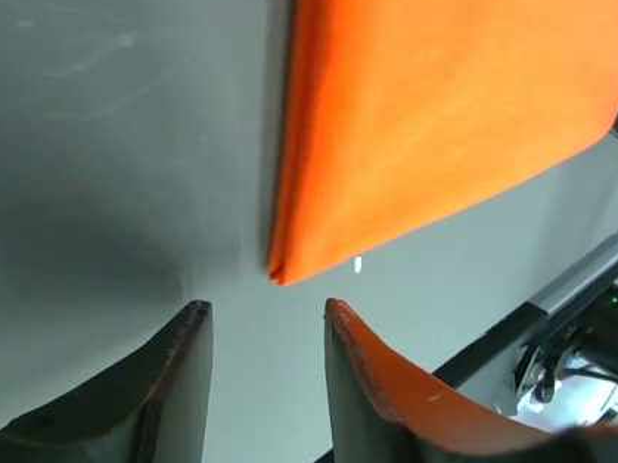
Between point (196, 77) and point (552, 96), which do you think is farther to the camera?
point (552, 96)

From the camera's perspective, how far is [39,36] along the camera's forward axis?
0.092 meters

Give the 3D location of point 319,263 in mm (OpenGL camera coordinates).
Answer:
(3, -10, -177)

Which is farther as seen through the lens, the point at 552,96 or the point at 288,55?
the point at 552,96

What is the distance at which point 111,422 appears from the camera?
2.81 inches

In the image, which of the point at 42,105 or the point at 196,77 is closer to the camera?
the point at 42,105

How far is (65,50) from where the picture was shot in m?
0.097

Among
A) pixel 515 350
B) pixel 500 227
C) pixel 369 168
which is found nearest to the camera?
pixel 369 168

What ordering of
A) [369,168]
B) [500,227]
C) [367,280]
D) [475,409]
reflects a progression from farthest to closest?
[500,227] → [367,280] → [369,168] → [475,409]

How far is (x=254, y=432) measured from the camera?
21.7cm

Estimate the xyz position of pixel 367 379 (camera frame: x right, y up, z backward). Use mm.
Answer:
(9, -24, -93)

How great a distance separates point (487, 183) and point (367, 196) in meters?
0.080

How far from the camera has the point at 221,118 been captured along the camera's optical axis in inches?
5.07

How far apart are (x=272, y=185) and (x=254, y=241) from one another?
0.017 meters

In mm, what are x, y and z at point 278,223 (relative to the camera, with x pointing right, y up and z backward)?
(-9, 2, -157)

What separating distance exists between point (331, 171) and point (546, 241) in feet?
0.753

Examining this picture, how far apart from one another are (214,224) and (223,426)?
89 mm

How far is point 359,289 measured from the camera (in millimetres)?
215

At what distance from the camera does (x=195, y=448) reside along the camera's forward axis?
11.4 cm

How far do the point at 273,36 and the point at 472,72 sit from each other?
76 mm

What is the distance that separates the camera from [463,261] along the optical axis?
27.2 cm

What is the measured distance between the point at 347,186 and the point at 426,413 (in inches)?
3.65

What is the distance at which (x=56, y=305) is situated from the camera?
0.401 ft
